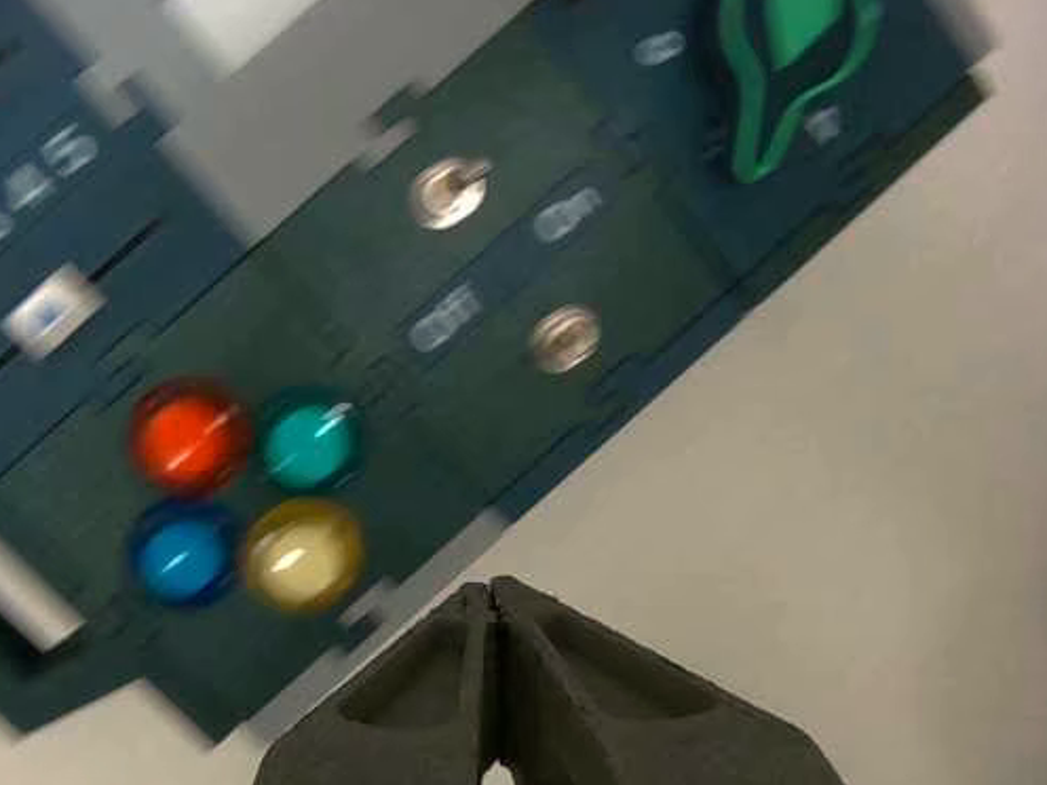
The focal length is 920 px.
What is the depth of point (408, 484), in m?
0.267
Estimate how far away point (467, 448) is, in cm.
26.8
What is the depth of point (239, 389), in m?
0.255
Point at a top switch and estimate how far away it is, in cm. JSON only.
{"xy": [452, 190], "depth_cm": 25.5}
